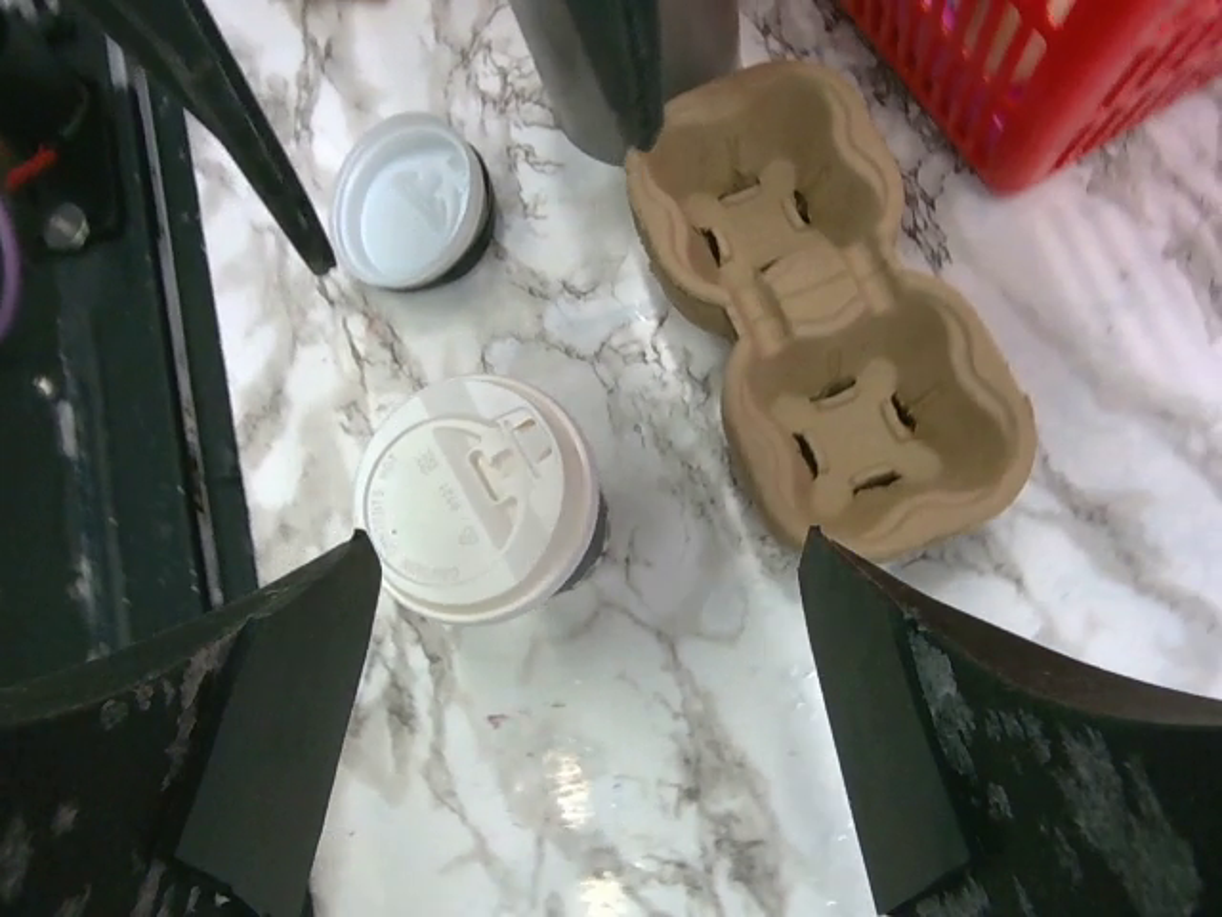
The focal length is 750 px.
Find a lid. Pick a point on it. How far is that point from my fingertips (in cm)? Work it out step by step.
Where the fingertips would meet: at (585, 561), depth ≈ 14.9 cm
Lid: at (478, 491), depth ≈ 25.2 cm
Forward = object depth − fingertip depth = 25.2 − 14.9 = 10.3 cm
Right of the fingertips ≈ -4.0 cm
Down from the fingertips ≈ -1.0 cm
Total distance = √(forward² + right² + down²) = √(10.3² + (-4.0)² + (-1.0)²) = 11.1 cm
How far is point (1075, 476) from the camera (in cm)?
33.2
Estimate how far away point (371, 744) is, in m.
0.363
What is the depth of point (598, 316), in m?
0.389
